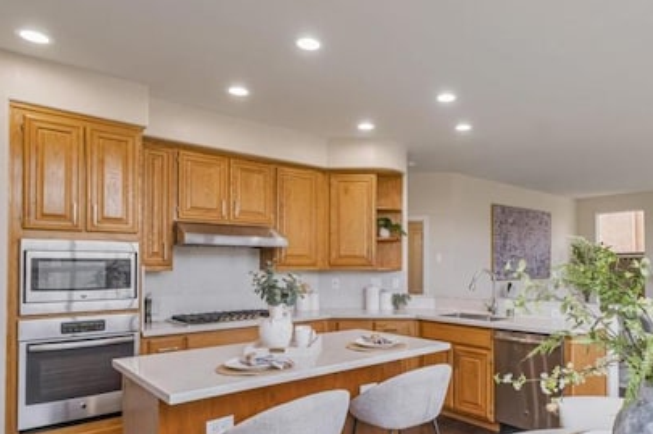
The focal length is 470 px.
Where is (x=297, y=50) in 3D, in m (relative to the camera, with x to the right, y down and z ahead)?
(-0.15, -0.97, 2.97)

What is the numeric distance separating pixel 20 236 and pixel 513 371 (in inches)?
139

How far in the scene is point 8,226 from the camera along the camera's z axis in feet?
10.4

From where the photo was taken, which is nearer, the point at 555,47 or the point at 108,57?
the point at 555,47

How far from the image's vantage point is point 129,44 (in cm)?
304

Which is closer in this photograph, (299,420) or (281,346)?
(299,420)

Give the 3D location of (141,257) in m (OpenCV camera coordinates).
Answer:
(-1.29, 0.31, 3.58)

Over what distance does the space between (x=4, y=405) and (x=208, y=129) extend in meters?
2.40

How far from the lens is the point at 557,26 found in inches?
97.3

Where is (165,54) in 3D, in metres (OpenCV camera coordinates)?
(-0.94, -0.96, 3.15)

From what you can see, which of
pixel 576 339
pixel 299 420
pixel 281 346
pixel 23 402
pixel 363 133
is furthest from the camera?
pixel 363 133

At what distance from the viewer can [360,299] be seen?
512cm

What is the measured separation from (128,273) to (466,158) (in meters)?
3.79

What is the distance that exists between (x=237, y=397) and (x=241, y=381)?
0.26 meters

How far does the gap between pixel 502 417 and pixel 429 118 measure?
8.55 ft

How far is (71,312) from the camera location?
3.26 m

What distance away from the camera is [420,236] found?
20.9 feet

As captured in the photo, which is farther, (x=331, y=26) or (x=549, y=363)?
(x=549, y=363)

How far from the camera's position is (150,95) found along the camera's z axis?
3.95 metres

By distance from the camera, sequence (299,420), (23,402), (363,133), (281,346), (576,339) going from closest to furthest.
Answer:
(576,339), (299,420), (281,346), (23,402), (363,133)

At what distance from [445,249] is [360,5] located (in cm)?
432

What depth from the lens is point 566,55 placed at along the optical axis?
2.79m

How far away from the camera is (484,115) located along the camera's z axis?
12.9 ft
